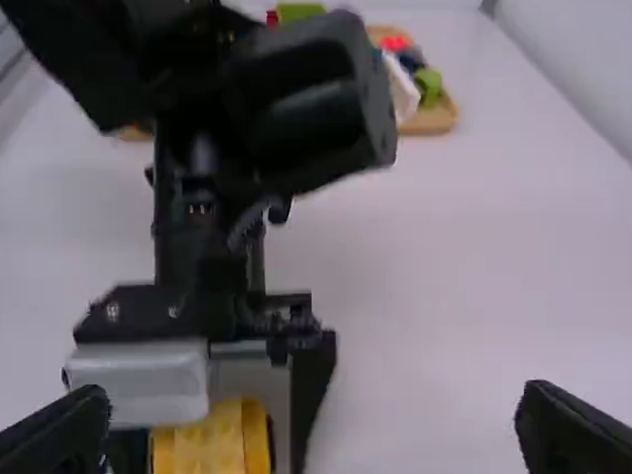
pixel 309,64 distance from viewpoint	16.2 centimetres.
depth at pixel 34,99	47.8 centimetres.
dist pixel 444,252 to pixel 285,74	23.1 centimetres.
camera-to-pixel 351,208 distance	38.3 centimetres.
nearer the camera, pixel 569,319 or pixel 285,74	Pixel 285,74.
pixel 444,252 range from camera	35.1 centimetres.
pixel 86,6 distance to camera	15.7 centimetres.
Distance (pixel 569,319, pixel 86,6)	34.1 centimetres.
